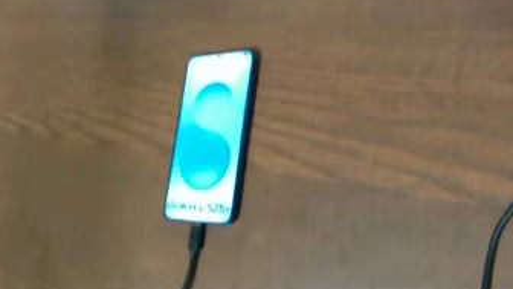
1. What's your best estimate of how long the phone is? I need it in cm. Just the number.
15.7
